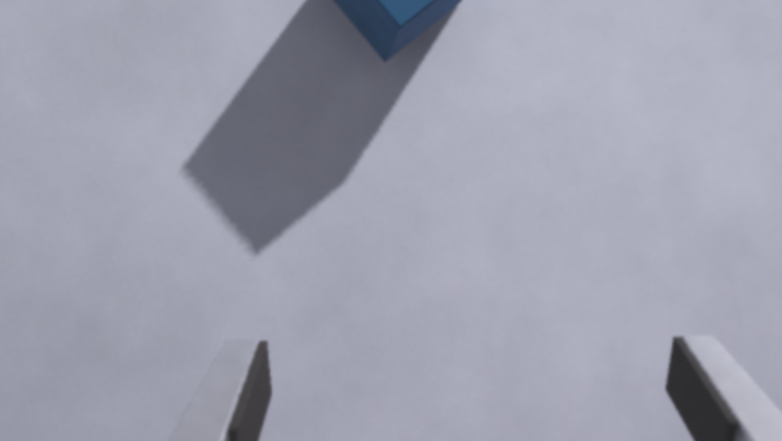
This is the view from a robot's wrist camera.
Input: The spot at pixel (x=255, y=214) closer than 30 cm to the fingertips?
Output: Yes
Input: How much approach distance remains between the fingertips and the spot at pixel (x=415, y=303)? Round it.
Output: 12 cm
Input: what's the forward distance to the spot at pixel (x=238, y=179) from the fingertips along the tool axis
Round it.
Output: 13 cm
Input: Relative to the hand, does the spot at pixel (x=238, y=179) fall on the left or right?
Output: Left
